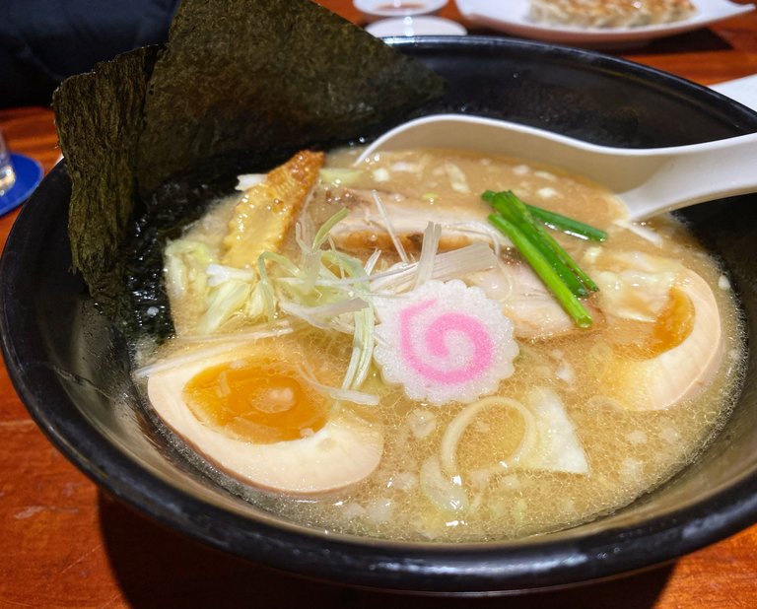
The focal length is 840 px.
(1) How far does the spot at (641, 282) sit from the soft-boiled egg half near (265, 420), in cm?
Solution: 10.9 centimetres
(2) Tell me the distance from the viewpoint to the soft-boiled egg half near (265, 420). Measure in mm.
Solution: 187 millimetres
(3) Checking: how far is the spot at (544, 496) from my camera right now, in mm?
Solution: 179 millimetres
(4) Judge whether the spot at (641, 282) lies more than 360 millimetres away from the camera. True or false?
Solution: False
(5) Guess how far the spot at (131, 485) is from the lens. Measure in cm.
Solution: 14.5 centimetres
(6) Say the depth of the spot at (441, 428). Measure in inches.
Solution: 7.5 inches
